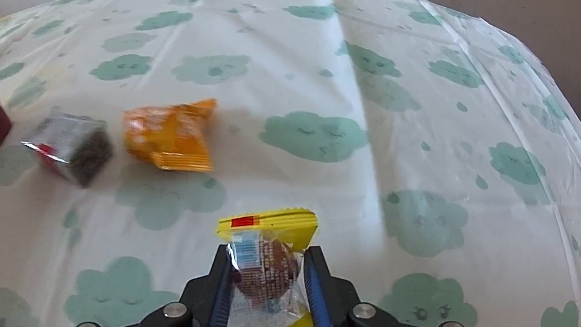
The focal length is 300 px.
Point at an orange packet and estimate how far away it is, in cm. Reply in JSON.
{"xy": [164, 137], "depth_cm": 15.0}
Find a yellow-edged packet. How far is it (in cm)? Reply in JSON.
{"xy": [269, 319], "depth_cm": 9.5}
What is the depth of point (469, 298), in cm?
12.9
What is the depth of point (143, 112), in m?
0.155
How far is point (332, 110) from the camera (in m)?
0.211
